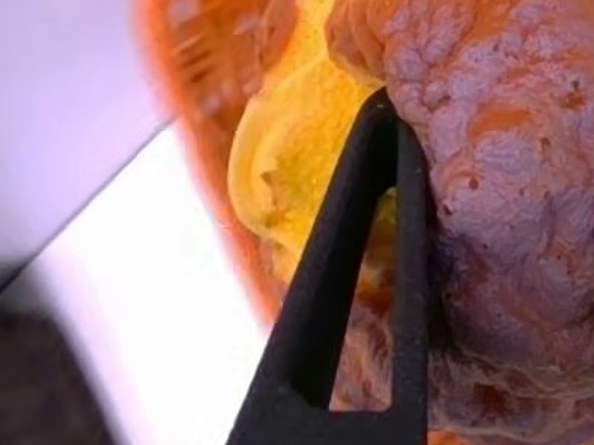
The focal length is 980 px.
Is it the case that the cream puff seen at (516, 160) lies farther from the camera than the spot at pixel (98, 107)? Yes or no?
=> no
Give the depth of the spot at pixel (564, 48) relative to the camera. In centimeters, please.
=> I'd estimate 10.0 cm.
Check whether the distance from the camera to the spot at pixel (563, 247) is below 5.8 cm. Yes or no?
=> no
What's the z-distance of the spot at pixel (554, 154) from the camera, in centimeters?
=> I'd say 9.7 cm.
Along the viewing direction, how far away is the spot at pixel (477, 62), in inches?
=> 4.0 in, roughly.
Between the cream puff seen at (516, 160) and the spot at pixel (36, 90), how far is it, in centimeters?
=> The distance is about 27.8 cm.
